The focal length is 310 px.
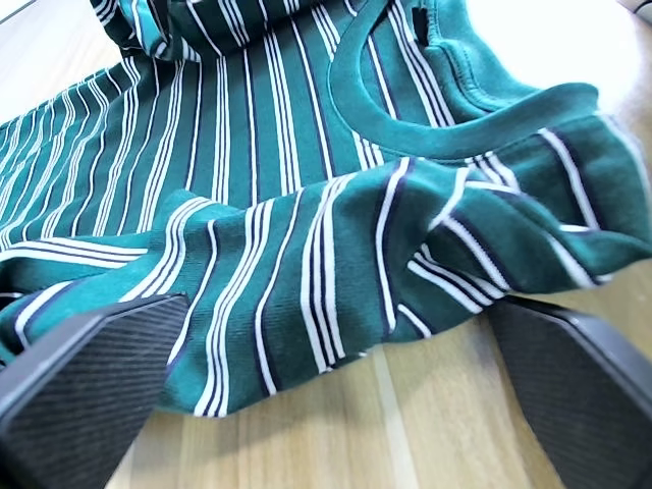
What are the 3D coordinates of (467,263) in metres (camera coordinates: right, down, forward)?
(0.037, 0.000, 0.084)

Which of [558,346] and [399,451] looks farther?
[399,451]

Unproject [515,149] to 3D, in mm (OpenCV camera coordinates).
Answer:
(59, -37, 99)

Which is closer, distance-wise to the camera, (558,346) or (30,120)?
(558,346)

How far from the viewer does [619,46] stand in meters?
0.118

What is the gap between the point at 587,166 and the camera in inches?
3.19

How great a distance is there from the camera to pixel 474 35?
5.25 inches

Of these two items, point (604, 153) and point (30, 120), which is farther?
point (30, 120)

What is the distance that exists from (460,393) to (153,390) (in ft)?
0.274

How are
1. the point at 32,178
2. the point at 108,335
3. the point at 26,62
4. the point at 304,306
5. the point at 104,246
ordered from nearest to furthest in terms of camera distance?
the point at 108,335 < the point at 304,306 < the point at 104,246 < the point at 32,178 < the point at 26,62

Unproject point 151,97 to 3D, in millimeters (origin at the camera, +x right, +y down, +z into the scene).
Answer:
(-131, -122, 225)

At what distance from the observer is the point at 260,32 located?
204mm

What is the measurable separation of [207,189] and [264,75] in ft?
0.274

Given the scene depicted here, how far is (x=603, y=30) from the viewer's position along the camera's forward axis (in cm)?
12.4

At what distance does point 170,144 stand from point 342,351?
174mm

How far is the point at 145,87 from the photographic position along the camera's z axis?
0.760ft

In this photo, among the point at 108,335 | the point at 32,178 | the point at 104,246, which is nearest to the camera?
the point at 108,335

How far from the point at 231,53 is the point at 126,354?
22.0cm

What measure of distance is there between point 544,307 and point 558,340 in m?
0.011

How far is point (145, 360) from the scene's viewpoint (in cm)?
7.5

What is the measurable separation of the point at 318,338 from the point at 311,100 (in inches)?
4.92

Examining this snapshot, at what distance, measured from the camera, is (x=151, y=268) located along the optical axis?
106 millimetres

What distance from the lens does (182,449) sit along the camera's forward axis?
107 millimetres
